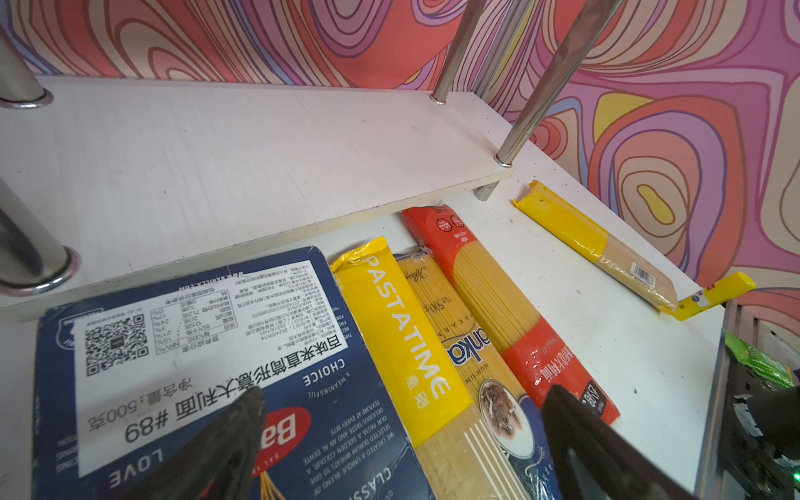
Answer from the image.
Is the wide box at (194, 367) on the gripper's right or left side?
left

The wide box at (194, 367): still ahead of the fingertips after they advance 2.6 centimetres in the direction they face?
yes

